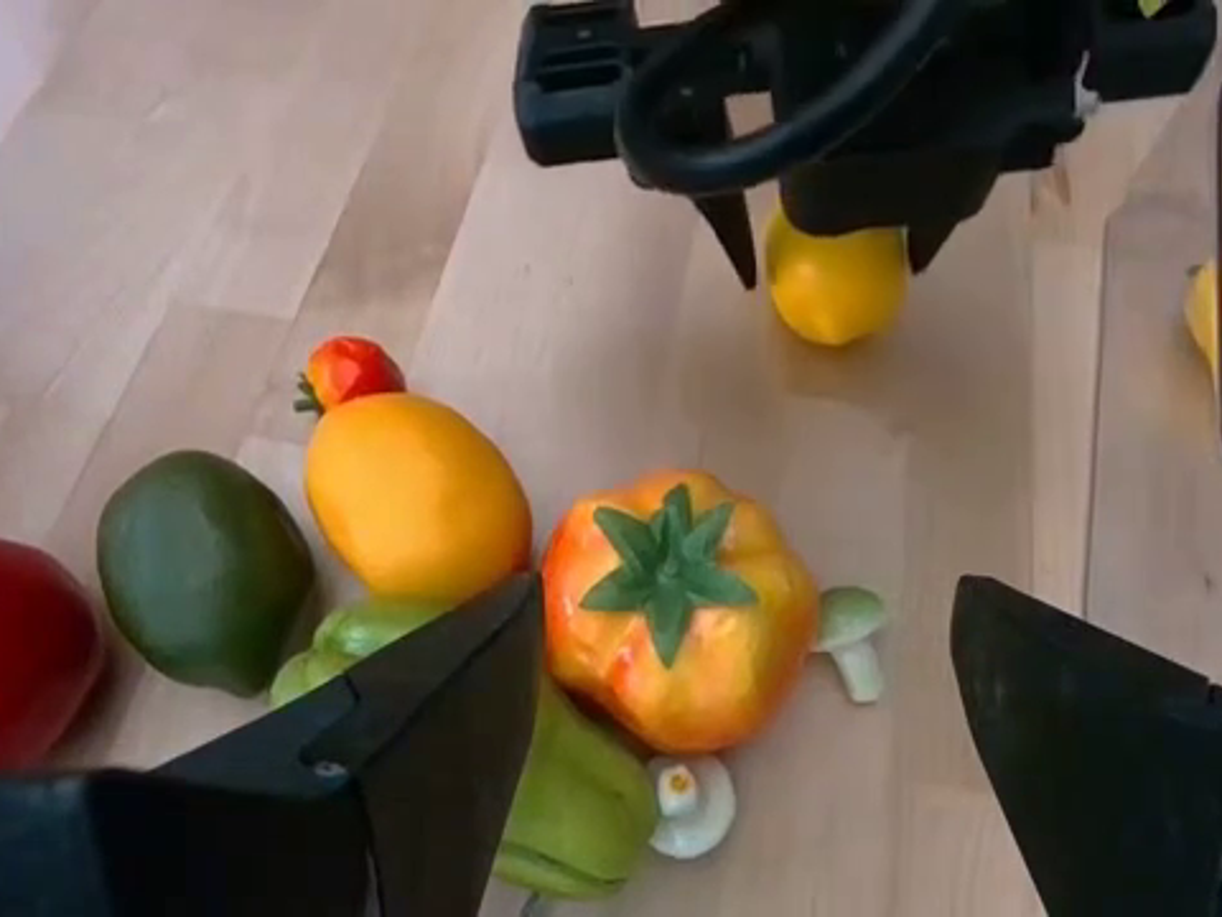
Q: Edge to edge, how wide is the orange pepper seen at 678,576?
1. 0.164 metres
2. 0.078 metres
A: 2
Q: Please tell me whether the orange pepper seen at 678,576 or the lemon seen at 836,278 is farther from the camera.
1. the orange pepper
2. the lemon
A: 2
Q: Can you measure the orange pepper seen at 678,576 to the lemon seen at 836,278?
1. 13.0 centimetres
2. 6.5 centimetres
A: 1
